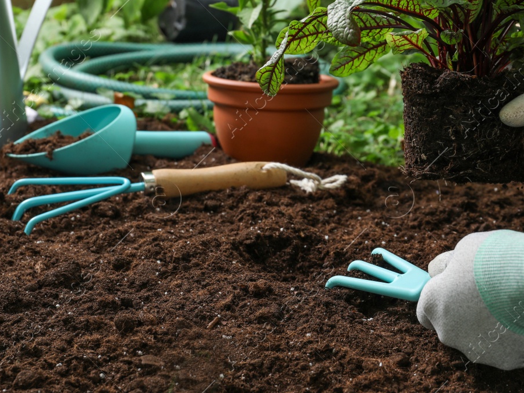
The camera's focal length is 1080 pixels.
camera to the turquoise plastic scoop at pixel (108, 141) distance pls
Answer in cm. 103.3
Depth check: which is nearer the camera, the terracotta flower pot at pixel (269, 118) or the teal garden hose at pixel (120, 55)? terracotta flower pot
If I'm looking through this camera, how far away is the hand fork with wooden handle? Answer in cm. 96.3
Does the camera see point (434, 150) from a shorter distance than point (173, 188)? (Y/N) Y
